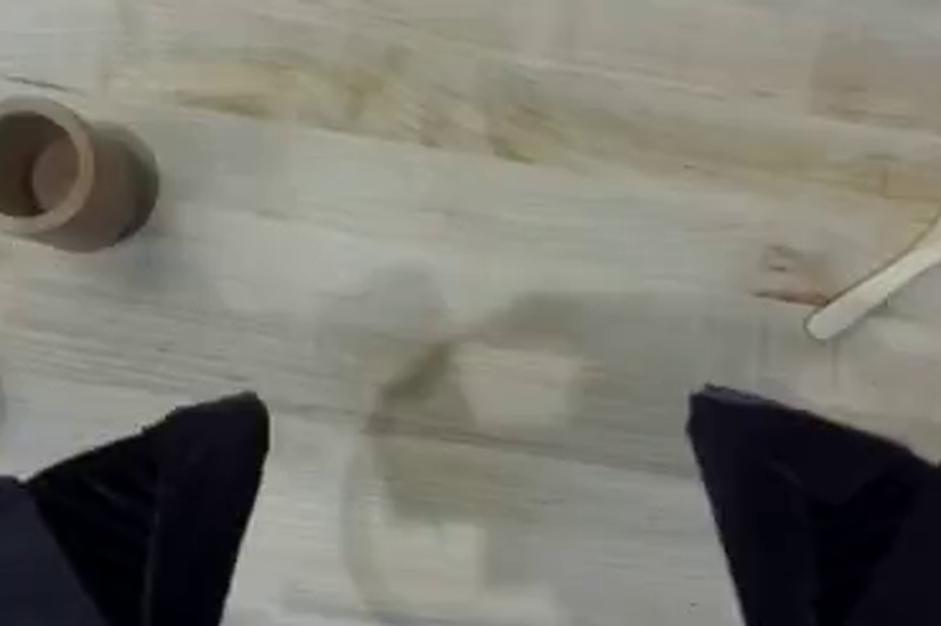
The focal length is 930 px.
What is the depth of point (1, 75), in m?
0.437
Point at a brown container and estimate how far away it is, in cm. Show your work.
Location: (44, 169)
Edge pixels: (34, 238), (68, 110)
Size in pixels = √((68 − 34)² + (238 − 110)²) = 132 px
Actual size ≈ 5.4 cm
Depth = focal length × actual size ÷ size in pixels = 930 × 5.4 ÷ 132 = 38.0 cm
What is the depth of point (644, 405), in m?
0.443
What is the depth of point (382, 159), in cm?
44.1
